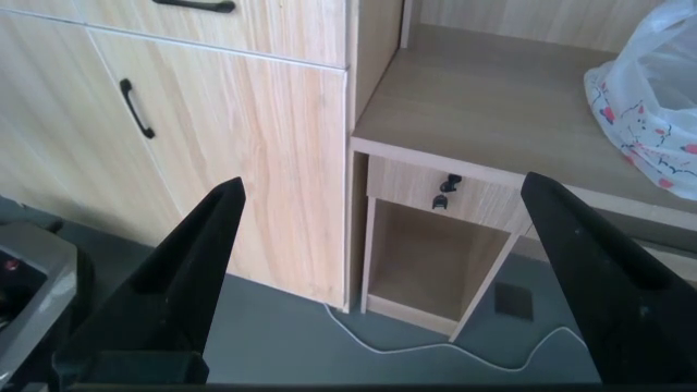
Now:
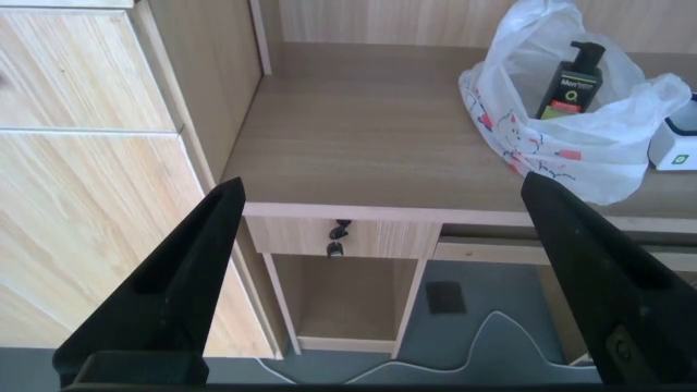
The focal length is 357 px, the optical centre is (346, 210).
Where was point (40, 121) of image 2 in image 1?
[248, 45]
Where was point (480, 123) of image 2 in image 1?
[602, 116]
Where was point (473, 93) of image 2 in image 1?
[599, 87]
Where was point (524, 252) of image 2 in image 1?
hidden
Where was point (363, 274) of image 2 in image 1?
[438, 256]
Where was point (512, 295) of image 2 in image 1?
hidden
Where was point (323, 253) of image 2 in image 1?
[427, 206]
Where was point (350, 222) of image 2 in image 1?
[460, 180]
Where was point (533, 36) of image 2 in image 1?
[674, 40]
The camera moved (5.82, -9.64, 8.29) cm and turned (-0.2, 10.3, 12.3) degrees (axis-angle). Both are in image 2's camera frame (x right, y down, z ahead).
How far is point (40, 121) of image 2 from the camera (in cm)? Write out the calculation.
In image 1: (248, 45)
Lens distortion: small
Without the rotation = (248, 45) rotated by (0.2, -10.3, -12.3) degrees = (138, 64)
Disparity in x = 138 - 40 = 98 px
Pixels from centre = 138 - 346 = -208 px
Depth = (focal length * move right - pixels from centre * move ahead) / disparity = (357 * 5.82 - (-208) * 8.29) / 98 = (2077.74 - (-1724.32)) / 98 = 3802.06 / 98 = 38.8 cm
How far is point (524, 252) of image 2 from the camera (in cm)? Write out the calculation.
In image 1: hidden, so can't triangulate
Depth ~ 56.2 cm
